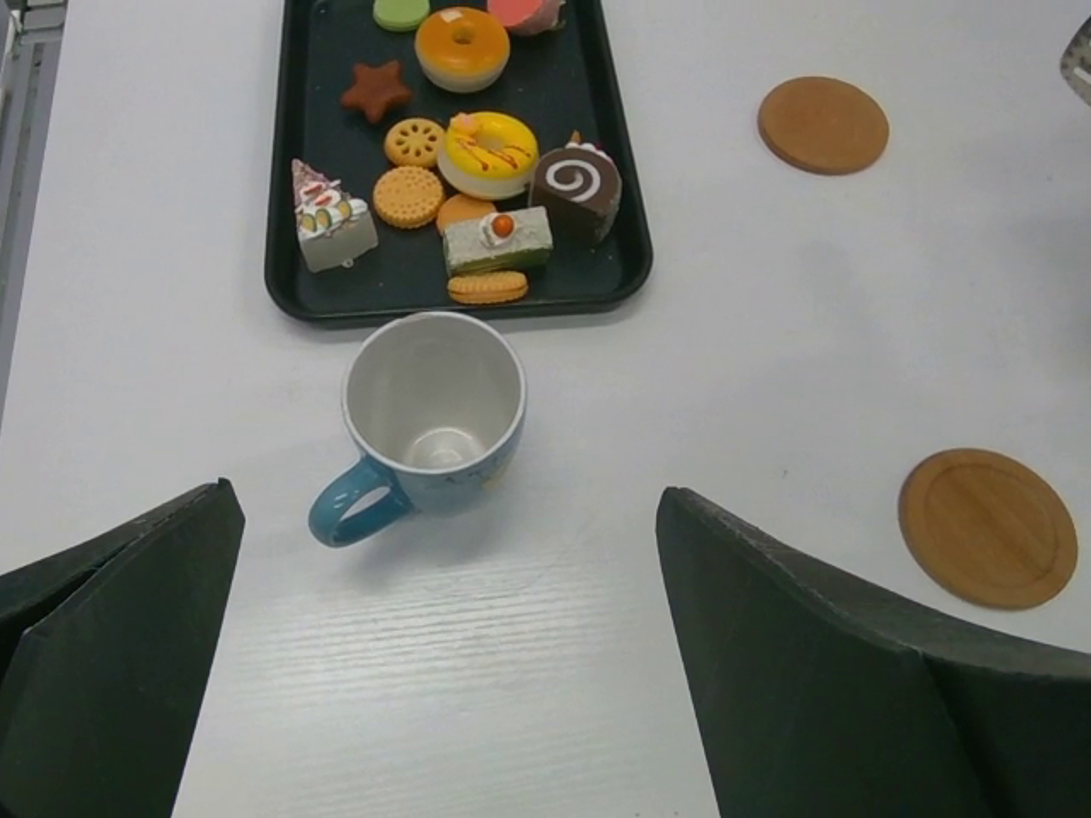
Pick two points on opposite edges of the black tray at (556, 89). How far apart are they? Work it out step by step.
Physical size ≈ 24.2 cm
Edges: (273, 163), (634, 163)
Apparent size = 634 − 273 = 361 px
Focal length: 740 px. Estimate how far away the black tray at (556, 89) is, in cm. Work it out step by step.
Distance from the camera = focal length × physical size / apparent size = 740 × 24.2 / 361 = 49.6 cm
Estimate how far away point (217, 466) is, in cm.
42.5
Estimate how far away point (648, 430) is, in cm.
43.0
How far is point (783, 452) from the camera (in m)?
0.423
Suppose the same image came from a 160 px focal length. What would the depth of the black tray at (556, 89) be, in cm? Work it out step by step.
Distance from the camera = focal length × physical size / apparent size = 160 × 24.2 / 361 = 10.7 cm
